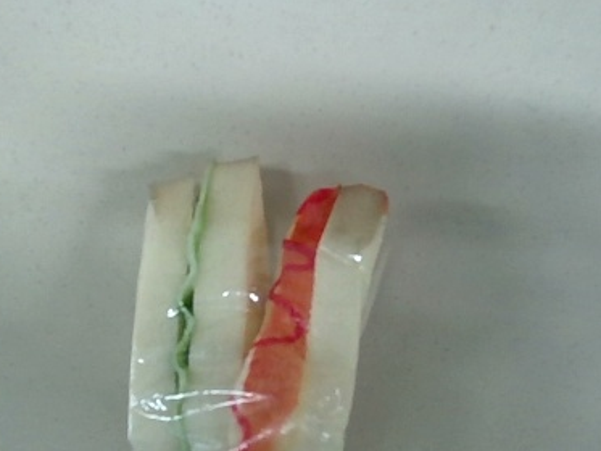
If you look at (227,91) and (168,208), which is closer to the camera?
(168,208)

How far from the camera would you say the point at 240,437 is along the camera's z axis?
0.371ft

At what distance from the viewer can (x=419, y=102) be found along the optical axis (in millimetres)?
160

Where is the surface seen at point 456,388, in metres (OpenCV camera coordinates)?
(0.047, 0.049, 0.184)

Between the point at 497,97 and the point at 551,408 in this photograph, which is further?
the point at 551,408

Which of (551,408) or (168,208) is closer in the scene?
(168,208)

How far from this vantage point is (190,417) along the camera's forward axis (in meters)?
0.116

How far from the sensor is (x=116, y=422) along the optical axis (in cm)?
19.2

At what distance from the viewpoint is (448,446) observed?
0.626 ft

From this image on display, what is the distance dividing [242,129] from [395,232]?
0.049m

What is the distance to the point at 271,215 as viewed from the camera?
169mm

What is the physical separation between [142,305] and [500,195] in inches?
3.79

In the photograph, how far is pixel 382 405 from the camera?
0.612 feet

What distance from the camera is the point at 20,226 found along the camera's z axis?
0.172 m

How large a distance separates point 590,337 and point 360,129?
89 mm

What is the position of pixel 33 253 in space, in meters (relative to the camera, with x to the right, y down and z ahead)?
(-0.076, 0.008, 0.175)

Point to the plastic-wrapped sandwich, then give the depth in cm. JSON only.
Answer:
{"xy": [252, 372], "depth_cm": 11.8}

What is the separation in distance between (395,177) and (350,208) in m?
0.033
